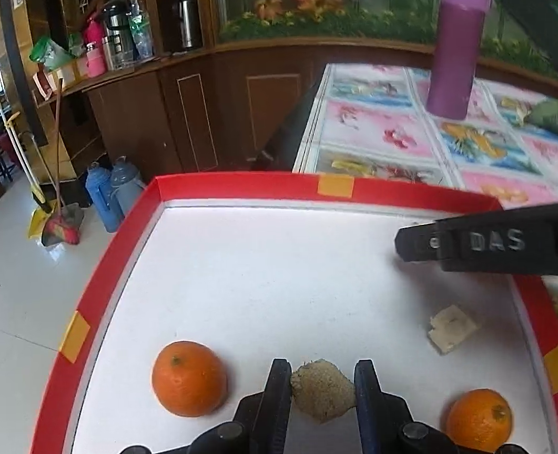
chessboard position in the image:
Not visible.
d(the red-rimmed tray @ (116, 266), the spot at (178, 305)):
5cm.
